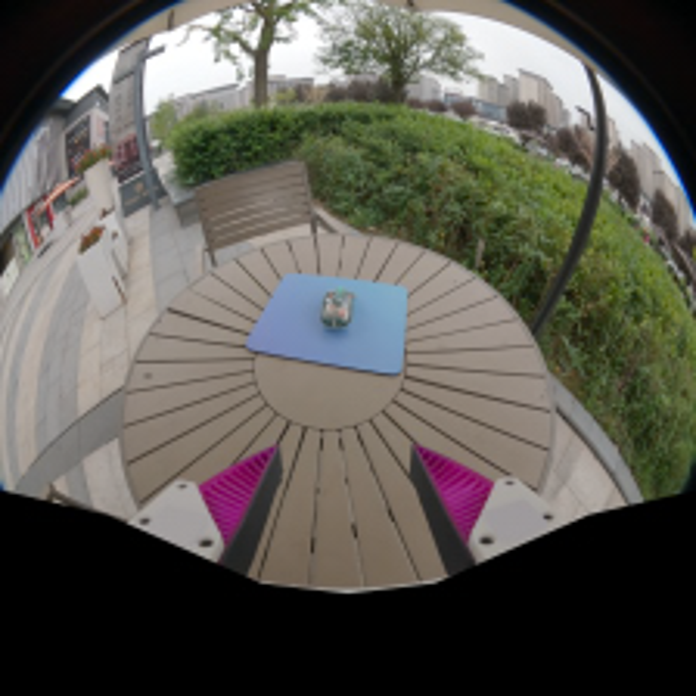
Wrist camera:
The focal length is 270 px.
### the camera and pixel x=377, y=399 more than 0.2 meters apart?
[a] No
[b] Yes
b

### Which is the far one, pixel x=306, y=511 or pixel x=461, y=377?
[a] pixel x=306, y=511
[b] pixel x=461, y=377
b

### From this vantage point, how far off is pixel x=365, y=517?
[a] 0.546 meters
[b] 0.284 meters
b

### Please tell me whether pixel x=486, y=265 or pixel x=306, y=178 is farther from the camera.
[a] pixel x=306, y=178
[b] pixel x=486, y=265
b

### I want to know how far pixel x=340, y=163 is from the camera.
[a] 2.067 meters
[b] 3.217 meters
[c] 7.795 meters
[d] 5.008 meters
a

